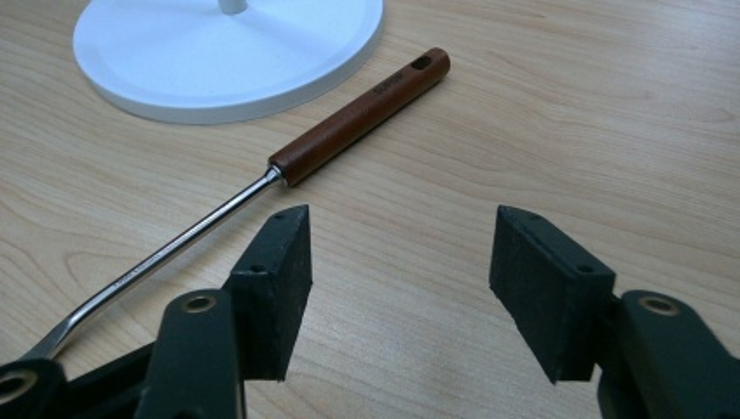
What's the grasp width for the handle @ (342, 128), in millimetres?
17

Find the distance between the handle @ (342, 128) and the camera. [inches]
7.5

